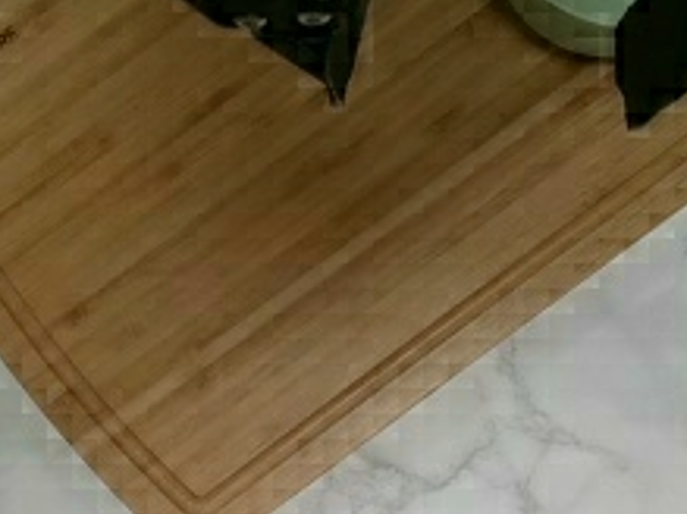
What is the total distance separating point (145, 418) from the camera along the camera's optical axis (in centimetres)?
43.6

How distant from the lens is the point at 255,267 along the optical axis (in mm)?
445

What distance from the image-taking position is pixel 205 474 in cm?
43.2

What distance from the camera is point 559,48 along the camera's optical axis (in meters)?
0.45

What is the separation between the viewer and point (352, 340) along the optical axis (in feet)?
1.45

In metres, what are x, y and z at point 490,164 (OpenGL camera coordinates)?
(0.068, 0.043, -0.450)

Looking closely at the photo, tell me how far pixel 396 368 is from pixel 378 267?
0.153 ft

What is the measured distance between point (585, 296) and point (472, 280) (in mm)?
53

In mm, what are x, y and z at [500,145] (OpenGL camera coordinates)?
(72, 51, -451)

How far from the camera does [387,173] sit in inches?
17.71

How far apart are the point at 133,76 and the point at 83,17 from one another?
40mm

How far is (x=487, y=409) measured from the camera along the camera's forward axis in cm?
44.6

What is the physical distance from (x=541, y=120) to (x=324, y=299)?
12.9cm

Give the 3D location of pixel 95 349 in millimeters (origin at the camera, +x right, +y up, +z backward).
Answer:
(-114, -43, -441)

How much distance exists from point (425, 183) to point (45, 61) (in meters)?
0.19

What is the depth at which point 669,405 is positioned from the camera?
44.4cm

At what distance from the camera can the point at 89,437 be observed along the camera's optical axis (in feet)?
1.43
